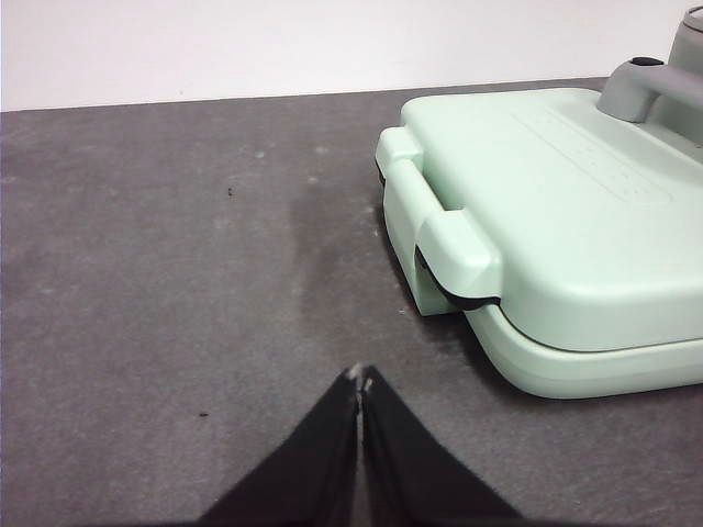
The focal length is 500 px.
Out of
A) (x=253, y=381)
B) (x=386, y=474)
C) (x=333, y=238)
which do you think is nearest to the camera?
(x=386, y=474)

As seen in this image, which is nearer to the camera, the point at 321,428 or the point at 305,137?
the point at 321,428

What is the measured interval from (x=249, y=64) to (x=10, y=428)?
0.53m

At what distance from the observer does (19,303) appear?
12.63 inches

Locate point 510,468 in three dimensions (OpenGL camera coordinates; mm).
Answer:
(68, -92, -226)

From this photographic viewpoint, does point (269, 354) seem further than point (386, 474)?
Yes

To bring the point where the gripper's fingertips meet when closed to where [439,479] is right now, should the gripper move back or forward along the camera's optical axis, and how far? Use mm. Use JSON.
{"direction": "back", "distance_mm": 49}

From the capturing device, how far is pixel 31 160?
1.643 feet

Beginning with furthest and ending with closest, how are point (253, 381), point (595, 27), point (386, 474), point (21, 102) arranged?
1. point (595, 27)
2. point (21, 102)
3. point (253, 381)
4. point (386, 474)

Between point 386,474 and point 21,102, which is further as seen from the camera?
point 21,102

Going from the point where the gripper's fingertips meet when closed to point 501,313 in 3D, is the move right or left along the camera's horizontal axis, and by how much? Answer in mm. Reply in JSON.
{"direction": "right", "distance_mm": 63}

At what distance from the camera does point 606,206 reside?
24.1cm

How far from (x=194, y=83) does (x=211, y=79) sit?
0.02m

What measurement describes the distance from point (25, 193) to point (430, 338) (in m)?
0.38

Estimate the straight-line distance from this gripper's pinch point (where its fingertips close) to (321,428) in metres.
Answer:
0.03

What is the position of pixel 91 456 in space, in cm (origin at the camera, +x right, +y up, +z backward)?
(-12.4, -8.9, -23.2)

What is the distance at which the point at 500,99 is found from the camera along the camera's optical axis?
14.74 inches

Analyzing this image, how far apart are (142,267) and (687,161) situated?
347 mm

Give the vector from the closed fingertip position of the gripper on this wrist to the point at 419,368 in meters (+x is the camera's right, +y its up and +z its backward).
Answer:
(0.032, -0.028, -0.152)

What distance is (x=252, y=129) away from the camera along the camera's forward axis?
0.57 metres

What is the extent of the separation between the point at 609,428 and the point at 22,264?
0.39 m

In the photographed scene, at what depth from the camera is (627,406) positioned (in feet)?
0.83

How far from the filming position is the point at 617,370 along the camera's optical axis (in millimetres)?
218

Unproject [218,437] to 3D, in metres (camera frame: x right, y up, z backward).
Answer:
(-0.068, -0.083, -0.240)

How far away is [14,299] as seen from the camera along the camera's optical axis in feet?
1.06

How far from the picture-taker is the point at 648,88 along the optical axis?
12.04 inches

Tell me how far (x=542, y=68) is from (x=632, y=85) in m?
0.46
